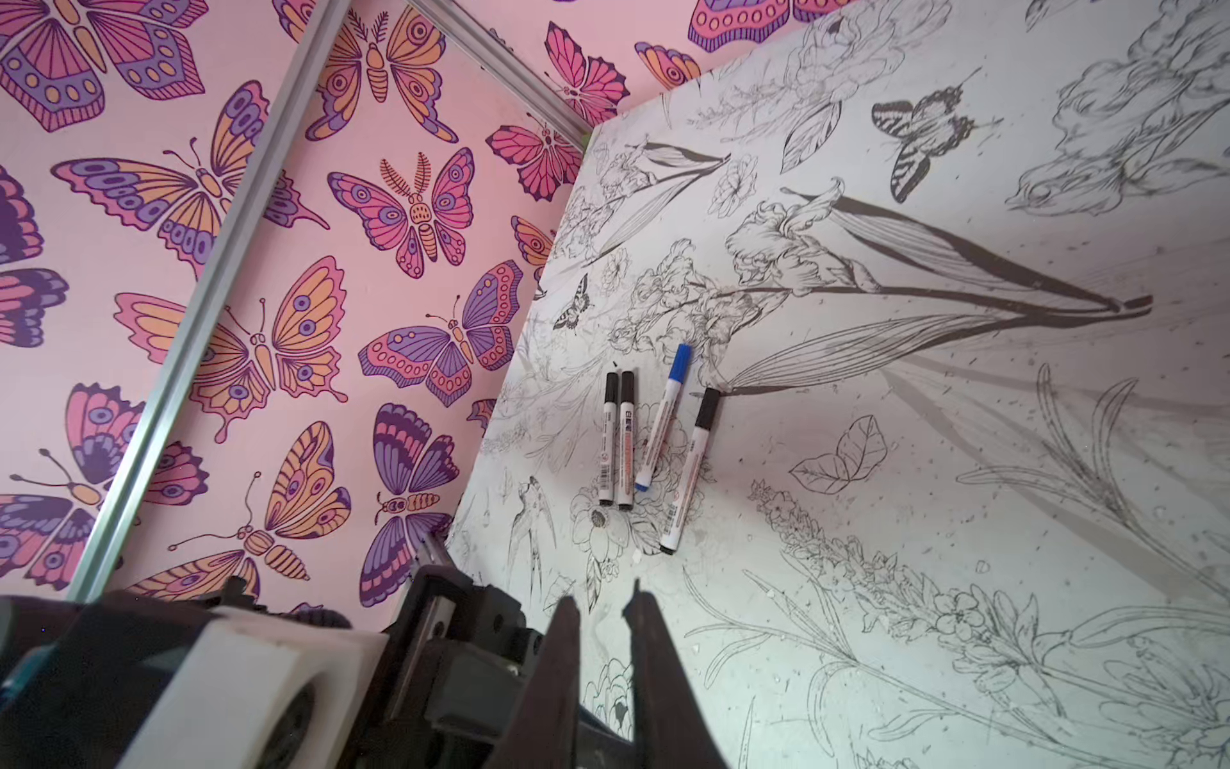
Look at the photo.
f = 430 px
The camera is 31.0 cm above the work surface.
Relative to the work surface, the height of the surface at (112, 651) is 31.3 cm.
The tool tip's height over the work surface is 23.8 cm.
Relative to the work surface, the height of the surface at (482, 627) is 21.5 cm.
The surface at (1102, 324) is 0.0 cm above the work surface.
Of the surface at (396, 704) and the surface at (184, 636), the surface at (396, 704) is lower.
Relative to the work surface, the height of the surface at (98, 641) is 31.6 cm.
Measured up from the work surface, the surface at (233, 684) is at 29.6 cm.
